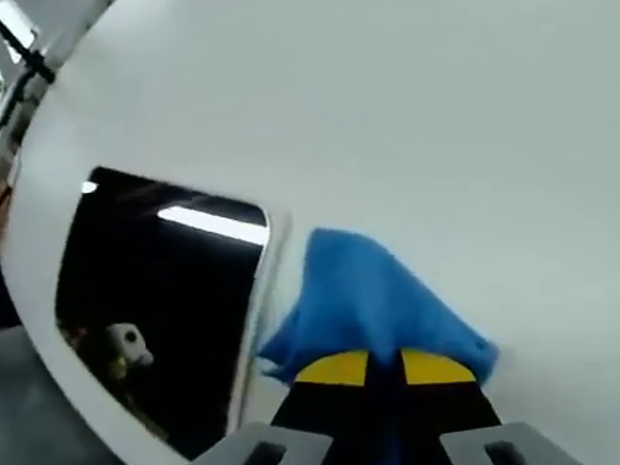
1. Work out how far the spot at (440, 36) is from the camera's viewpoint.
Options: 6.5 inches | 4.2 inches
6.5 inches
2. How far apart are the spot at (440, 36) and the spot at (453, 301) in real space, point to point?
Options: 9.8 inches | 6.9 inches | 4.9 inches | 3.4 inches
6.9 inches
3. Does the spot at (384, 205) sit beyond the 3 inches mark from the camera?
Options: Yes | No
Yes
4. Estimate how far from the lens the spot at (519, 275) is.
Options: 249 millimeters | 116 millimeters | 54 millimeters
116 millimeters
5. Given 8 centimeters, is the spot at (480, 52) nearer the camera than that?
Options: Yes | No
No
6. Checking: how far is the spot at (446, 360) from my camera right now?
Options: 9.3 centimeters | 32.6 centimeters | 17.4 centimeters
9.3 centimeters
